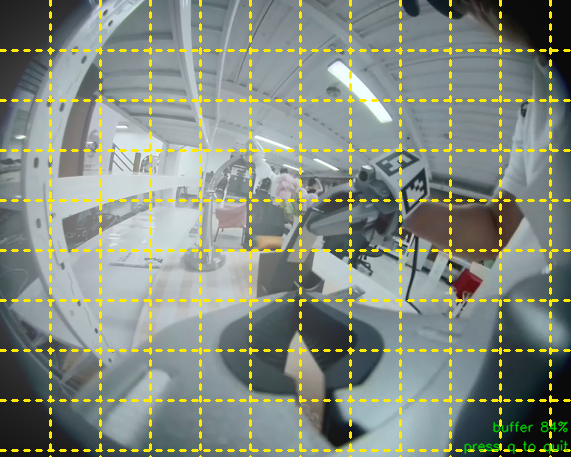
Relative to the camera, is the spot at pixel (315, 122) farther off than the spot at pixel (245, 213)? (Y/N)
Y
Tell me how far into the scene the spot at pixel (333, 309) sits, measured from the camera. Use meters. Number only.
0.08
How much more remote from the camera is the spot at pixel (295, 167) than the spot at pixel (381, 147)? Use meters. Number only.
2.22
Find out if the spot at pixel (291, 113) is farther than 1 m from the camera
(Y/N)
Y
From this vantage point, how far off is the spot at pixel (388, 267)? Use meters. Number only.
2.81
